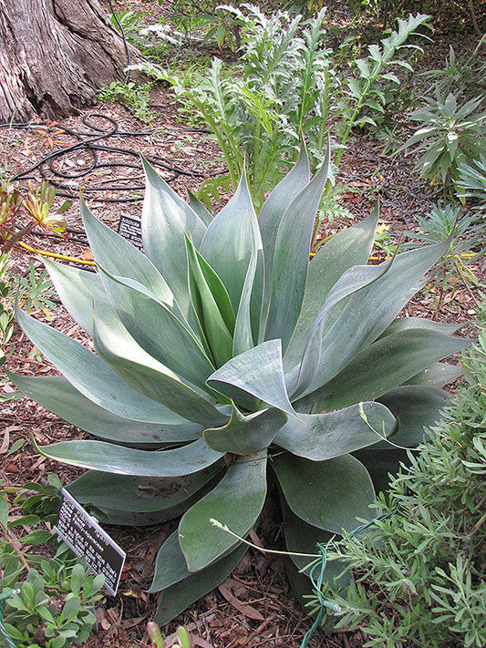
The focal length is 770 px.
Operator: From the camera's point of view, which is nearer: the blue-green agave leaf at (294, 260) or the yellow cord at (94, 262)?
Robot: the blue-green agave leaf
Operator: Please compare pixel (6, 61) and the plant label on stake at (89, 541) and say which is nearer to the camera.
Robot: the plant label on stake at (89, 541)
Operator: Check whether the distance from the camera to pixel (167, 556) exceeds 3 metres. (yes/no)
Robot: no
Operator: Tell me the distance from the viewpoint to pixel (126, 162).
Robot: 2.56 metres
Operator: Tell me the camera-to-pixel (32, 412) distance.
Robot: 1.62 metres
